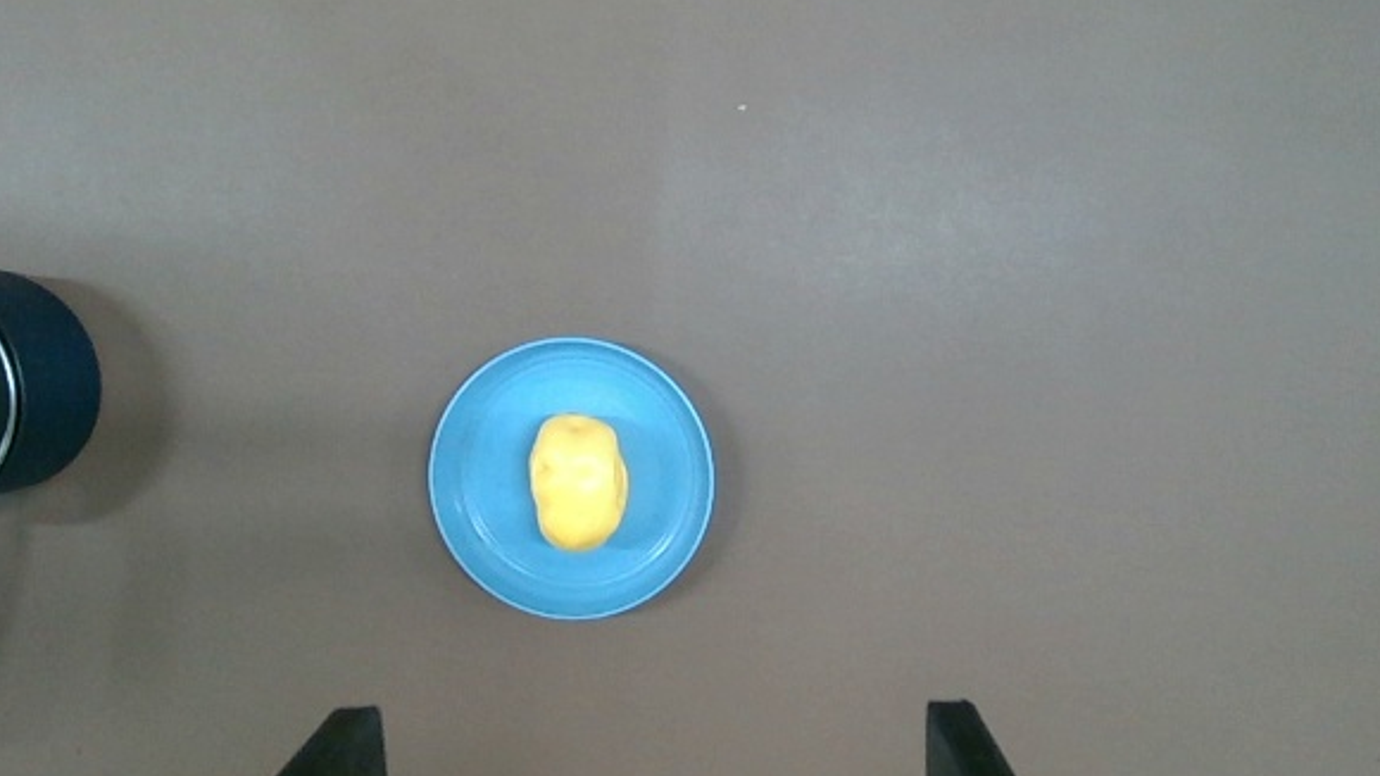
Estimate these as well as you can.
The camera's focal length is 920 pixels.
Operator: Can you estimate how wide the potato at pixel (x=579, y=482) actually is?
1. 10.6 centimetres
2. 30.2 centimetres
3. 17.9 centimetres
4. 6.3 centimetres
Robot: 4
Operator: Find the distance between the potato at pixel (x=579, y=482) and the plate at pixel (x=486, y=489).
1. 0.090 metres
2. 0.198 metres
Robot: 1
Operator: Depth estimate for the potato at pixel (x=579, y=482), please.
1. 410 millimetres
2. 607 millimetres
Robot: 2
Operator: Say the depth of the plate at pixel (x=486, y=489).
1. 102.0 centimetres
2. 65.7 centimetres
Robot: 2
